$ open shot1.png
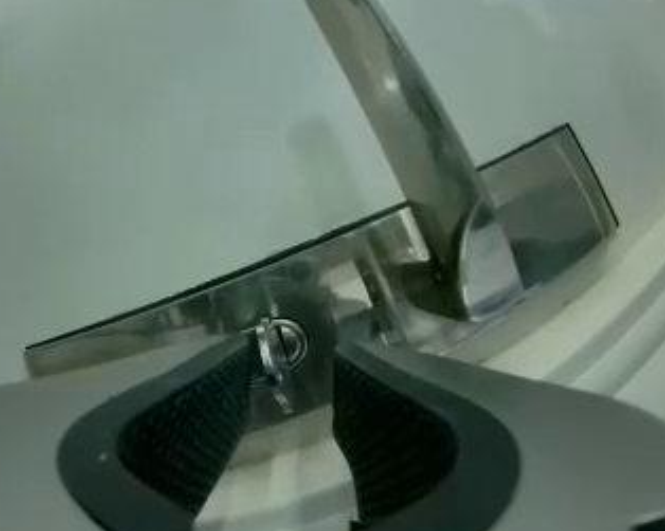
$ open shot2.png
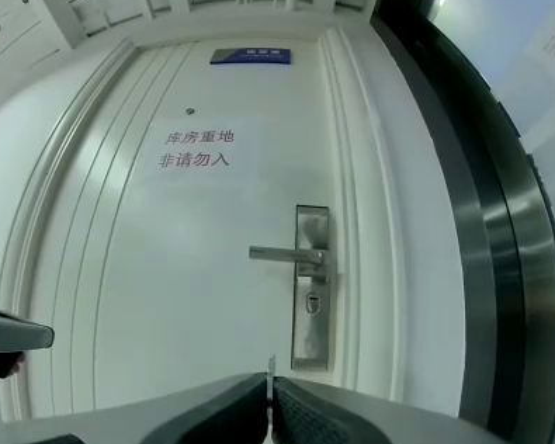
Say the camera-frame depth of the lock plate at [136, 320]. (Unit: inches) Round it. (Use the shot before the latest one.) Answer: 5 inches
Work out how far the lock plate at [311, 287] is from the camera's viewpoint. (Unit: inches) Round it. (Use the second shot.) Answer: 16 inches
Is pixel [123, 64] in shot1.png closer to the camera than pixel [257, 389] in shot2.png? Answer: no
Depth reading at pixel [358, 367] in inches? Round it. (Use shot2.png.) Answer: 12 inches
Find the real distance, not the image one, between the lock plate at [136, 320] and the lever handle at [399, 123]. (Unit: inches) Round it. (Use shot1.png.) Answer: 6 inches
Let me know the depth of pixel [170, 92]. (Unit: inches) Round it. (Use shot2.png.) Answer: 26 inches
